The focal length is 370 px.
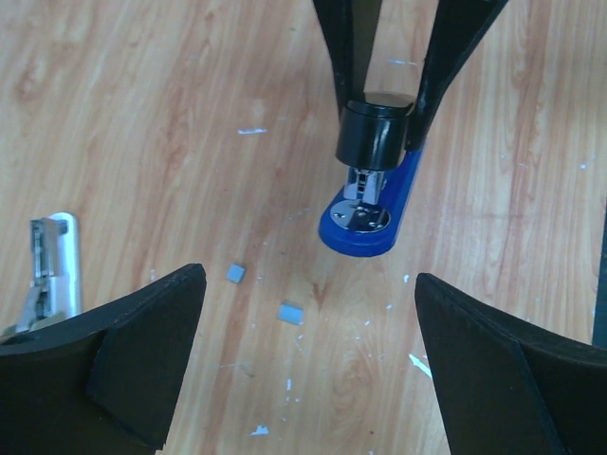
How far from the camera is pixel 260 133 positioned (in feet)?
1.105

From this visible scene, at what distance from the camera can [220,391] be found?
0.301 metres

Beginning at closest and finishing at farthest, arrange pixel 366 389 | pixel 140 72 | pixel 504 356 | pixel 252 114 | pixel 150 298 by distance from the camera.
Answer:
pixel 504 356
pixel 150 298
pixel 366 389
pixel 252 114
pixel 140 72

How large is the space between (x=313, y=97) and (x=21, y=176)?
0.992 feet

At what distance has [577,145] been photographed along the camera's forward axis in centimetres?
29.3

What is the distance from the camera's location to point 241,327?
1.010ft

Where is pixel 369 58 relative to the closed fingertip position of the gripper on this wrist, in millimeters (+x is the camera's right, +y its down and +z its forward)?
(28, -96, 16)

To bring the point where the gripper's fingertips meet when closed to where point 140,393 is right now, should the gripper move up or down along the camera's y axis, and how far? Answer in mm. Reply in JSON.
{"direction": "down", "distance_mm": 24}

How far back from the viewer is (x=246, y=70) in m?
0.351

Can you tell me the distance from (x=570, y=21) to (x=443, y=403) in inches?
13.92

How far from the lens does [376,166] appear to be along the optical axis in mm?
145

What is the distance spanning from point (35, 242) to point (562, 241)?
1.425 ft

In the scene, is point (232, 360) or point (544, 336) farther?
point (232, 360)

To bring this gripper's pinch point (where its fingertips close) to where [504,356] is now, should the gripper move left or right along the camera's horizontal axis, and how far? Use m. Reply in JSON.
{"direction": "right", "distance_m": 0.043}

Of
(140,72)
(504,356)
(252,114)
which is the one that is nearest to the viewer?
(504,356)

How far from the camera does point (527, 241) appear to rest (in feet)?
0.937

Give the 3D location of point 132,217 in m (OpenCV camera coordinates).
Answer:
(-0.164, -0.012, 0.341)

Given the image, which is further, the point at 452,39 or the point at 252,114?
the point at 252,114

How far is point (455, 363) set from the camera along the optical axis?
0.105 meters

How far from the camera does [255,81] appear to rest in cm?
34.7

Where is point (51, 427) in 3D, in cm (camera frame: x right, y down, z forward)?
(-4.7, 3.6, 6.6)

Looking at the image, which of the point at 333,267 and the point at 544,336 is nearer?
the point at 544,336

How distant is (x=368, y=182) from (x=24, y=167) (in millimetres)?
381

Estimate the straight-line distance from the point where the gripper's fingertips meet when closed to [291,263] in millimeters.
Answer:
163

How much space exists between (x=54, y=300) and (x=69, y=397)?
0.295 meters

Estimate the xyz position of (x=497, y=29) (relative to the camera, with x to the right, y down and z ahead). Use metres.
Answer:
(0.164, -0.176, 0.320)

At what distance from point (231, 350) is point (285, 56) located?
269 millimetres
